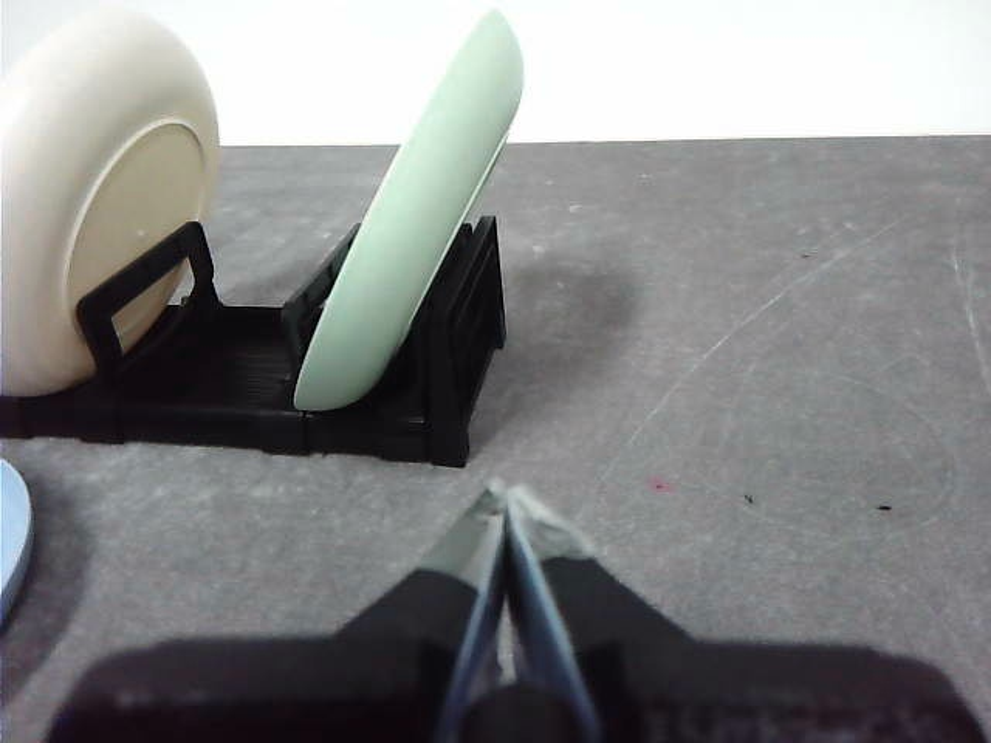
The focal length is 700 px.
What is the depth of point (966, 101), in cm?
64.6
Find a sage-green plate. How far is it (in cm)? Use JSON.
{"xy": [438, 171], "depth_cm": 24.0}
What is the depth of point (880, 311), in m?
0.405
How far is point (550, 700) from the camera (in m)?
0.088
